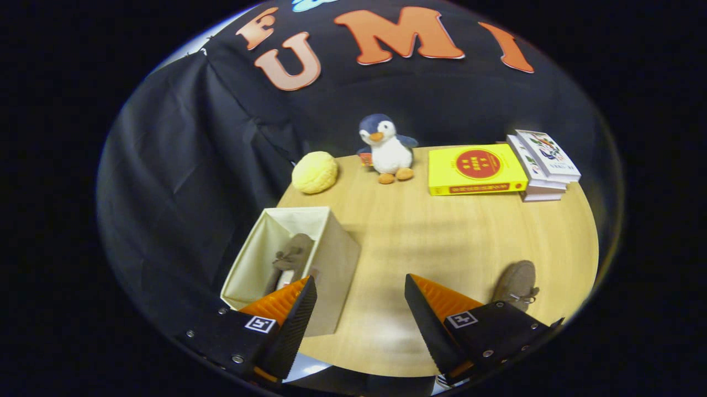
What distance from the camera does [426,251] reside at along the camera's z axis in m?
0.366

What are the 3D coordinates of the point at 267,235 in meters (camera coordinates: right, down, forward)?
(-0.218, 0.080, 0.386)

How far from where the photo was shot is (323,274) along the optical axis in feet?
0.899

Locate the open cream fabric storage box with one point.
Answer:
(309, 250)

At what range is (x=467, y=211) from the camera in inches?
15.28

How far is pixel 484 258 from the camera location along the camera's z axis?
0.978 ft

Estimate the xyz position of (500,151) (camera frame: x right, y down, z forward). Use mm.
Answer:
(414, -185, 390)

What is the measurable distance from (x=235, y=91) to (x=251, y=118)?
0.753 feet

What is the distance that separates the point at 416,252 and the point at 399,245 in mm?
46

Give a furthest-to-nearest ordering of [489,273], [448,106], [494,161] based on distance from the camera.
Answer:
1. [448,106]
2. [494,161]
3. [489,273]

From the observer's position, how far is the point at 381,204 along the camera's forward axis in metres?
0.503

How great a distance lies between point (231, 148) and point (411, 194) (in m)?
0.898

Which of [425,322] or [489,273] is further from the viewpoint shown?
[489,273]

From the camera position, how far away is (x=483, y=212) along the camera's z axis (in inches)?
14.50

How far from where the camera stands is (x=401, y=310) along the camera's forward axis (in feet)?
0.961

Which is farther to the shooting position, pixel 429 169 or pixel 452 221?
pixel 429 169

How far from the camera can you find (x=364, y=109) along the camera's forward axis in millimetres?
632

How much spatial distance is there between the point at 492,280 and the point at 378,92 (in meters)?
0.738
